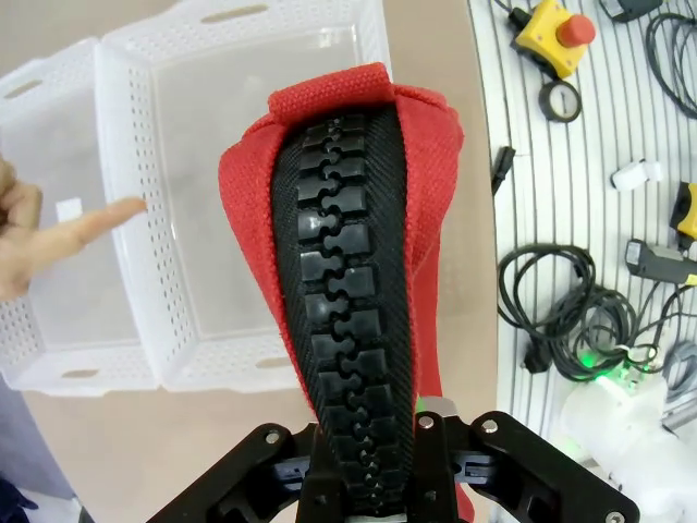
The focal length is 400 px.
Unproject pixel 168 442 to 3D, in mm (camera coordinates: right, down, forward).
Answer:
(-212, 203, 395)

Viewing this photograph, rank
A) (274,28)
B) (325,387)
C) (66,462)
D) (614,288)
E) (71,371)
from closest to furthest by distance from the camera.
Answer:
(325,387)
(274,28)
(71,371)
(66,462)
(614,288)

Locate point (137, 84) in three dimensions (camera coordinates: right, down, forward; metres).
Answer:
(-0.180, -0.156, 0.276)

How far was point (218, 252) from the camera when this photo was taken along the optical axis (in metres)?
0.341

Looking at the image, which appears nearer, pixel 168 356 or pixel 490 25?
pixel 168 356

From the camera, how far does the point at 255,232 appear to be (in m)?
0.080

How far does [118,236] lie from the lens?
26.3cm

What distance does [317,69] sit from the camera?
305mm

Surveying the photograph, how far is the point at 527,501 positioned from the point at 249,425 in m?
0.361

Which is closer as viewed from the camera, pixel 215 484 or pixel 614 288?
pixel 215 484

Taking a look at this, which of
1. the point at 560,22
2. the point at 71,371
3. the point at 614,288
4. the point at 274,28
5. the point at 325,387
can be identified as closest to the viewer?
the point at 325,387

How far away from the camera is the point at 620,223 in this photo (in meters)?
0.491

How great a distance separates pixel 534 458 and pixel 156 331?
0.964ft

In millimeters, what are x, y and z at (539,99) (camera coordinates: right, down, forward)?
(247, -220, 444)

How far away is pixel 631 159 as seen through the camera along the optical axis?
46.4 cm

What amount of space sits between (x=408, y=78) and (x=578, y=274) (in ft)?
1.239

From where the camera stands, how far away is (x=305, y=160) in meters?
0.073

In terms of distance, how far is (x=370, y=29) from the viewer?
251 millimetres

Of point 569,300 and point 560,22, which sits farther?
point 569,300

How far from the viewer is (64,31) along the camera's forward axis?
275 millimetres

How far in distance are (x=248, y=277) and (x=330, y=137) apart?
0.287 meters

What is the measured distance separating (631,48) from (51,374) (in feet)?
2.819

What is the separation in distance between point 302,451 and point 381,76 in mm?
98
